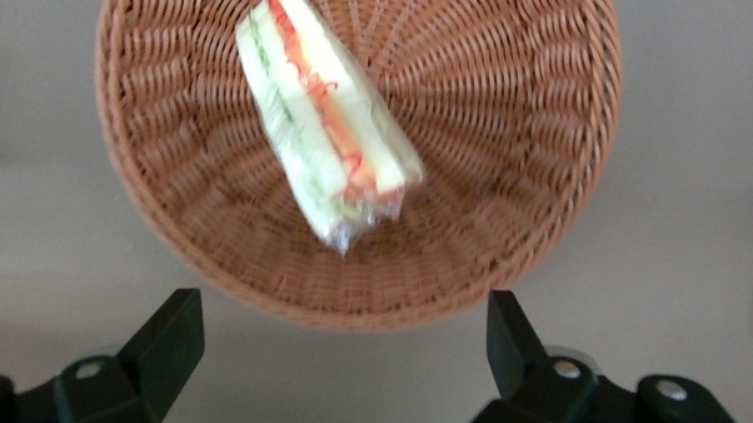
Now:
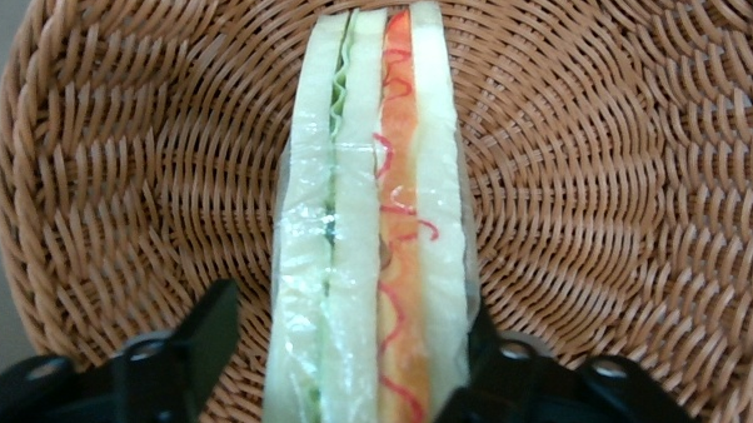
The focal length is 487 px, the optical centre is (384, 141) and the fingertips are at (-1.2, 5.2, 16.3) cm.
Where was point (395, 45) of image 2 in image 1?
[278, 13]
